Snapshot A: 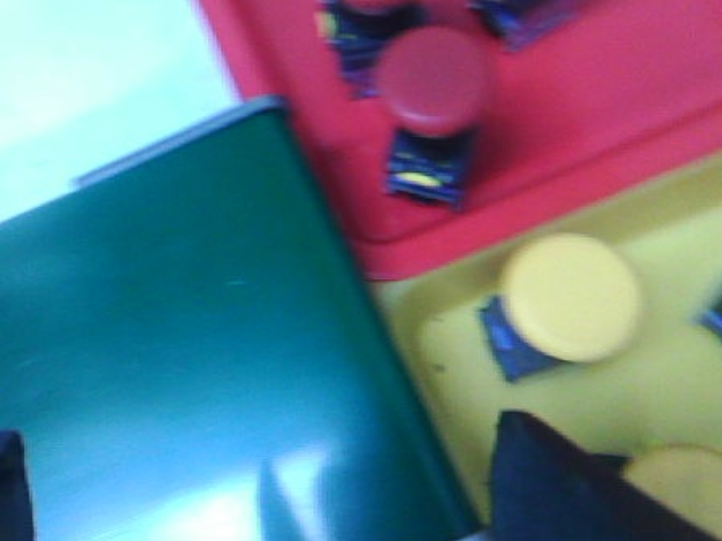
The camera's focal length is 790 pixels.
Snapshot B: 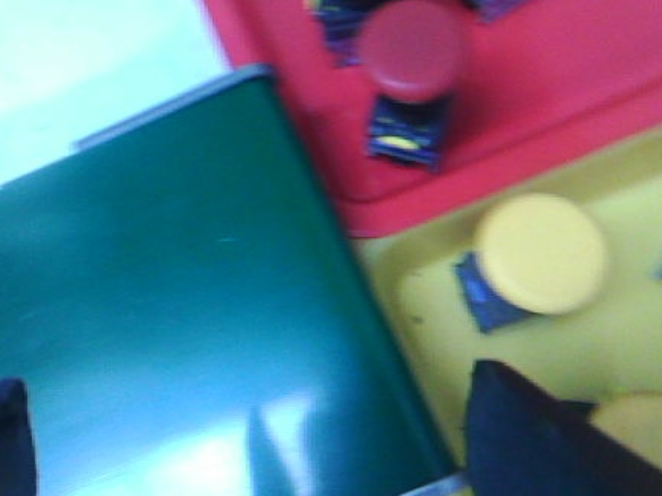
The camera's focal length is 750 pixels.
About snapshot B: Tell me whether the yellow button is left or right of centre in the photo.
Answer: right
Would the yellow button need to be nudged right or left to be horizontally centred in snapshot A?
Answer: left
